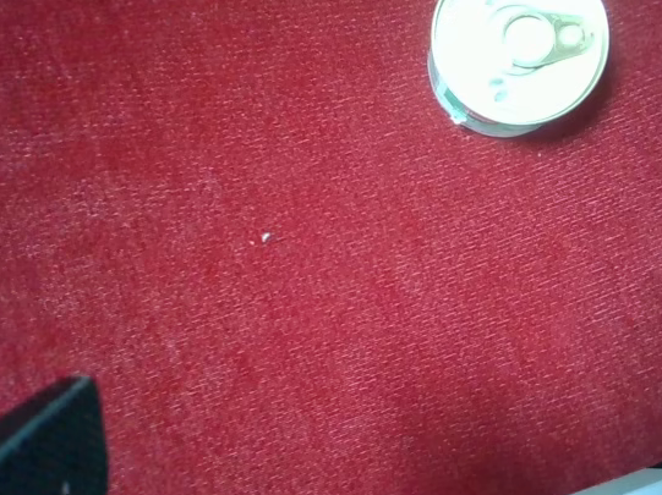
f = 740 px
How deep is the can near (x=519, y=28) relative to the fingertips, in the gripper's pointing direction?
18.0 cm in the pointing direction.
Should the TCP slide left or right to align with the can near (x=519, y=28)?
Right, judging by the image.
